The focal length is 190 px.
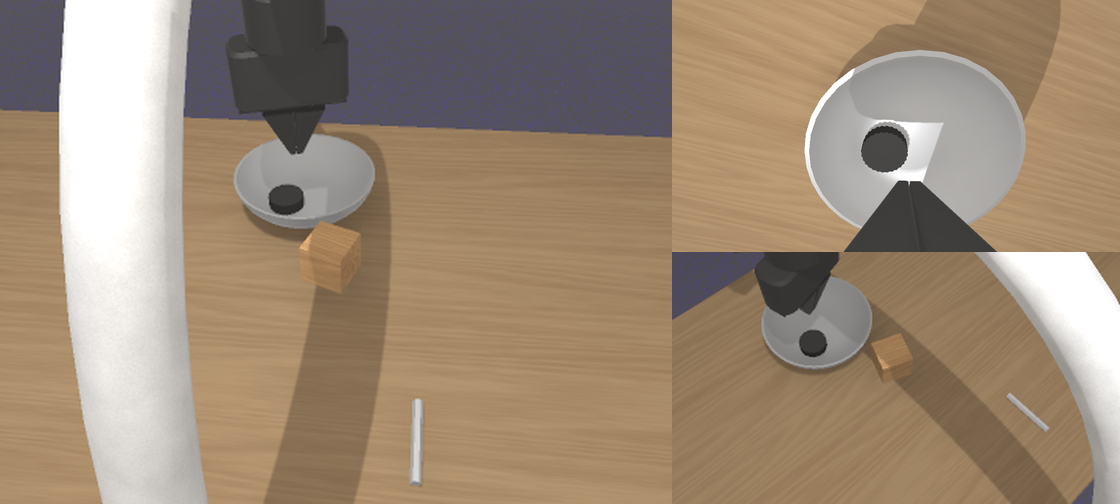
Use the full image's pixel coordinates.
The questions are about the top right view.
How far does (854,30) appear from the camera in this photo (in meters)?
0.137

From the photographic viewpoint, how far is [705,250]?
0.229 m

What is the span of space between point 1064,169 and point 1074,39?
12.1 centimetres

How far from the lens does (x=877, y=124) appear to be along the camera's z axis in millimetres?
162

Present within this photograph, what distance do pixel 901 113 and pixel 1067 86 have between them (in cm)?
13.4

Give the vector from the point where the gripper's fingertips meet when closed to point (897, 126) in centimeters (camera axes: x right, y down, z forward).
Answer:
(-0.6, -3.5, 5.2)

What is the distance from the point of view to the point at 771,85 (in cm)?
15.2

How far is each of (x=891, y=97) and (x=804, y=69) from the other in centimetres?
6.9

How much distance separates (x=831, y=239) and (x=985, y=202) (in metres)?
0.176

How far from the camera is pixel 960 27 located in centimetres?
13.7

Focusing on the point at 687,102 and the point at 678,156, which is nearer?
the point at 687,102

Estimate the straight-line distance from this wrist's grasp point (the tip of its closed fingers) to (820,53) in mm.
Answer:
113

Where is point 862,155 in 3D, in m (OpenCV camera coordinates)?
(-0.027, 0.024, 0.159)

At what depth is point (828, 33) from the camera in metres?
0.138

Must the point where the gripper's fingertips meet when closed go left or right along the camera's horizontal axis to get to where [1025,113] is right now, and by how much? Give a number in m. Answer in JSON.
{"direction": "right", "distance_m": 0.103}

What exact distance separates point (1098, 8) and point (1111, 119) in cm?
9.5

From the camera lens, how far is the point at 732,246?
0.743 ft

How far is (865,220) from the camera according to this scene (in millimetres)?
165

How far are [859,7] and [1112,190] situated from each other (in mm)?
297

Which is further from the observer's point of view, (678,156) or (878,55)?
(678,156)

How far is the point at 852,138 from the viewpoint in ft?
0.531

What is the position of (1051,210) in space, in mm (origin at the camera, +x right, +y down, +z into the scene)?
(169, 92, 210)

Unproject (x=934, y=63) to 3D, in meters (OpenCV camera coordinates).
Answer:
(0.024, -0.039, 0.120)
